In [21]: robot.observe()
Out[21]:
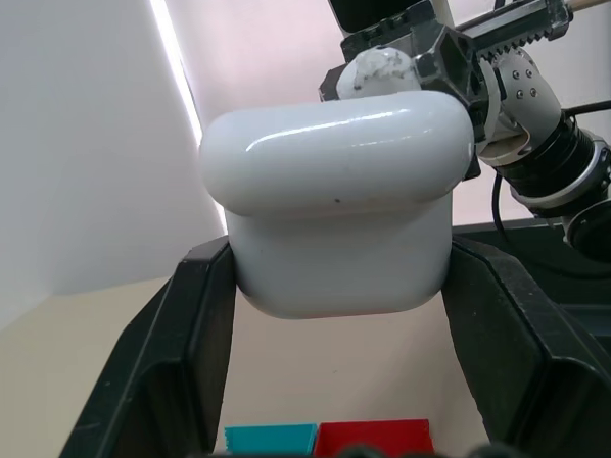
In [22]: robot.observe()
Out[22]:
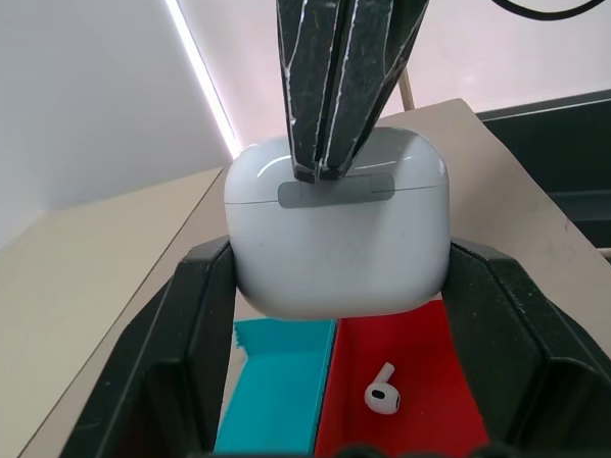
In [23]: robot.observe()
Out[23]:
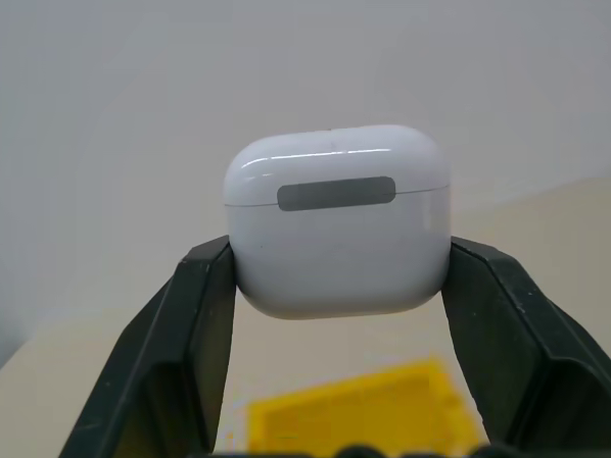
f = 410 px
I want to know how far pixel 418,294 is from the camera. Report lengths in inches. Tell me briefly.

I'd estimate 3.5 in.

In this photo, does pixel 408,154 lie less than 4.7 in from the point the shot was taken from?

yes

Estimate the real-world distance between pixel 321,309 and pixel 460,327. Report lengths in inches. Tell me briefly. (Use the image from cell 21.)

The distance is about 1.2 in.

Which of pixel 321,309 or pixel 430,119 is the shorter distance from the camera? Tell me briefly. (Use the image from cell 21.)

Pixel 430,119 is closer to the camera.

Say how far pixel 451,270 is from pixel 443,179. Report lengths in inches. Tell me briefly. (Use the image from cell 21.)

About 1.0 in.

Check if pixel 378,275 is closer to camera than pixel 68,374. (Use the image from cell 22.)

yes

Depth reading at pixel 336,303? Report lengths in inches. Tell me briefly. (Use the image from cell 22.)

Looks like 3.7 in.

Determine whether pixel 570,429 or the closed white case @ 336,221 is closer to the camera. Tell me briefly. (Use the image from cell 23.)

Should be pixel 570,429.

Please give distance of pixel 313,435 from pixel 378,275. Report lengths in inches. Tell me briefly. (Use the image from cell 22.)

It's about 4.6 in.

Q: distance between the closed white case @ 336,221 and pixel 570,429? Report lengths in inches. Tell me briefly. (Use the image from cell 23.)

roughly 2.1 in

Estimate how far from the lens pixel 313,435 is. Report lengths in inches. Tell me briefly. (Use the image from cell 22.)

6.9 in from the camera.

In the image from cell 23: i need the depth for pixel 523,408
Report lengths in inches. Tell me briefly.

I'd estimate 2.5 in.

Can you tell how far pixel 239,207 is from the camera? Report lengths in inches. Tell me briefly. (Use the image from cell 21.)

Maybe 3.1 in.

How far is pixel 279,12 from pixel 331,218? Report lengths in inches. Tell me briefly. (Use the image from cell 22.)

Just about 1.7 in.

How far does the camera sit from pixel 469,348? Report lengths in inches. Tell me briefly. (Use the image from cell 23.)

That's 3.2 in.

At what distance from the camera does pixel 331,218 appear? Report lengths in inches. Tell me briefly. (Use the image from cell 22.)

About 3.5 in.

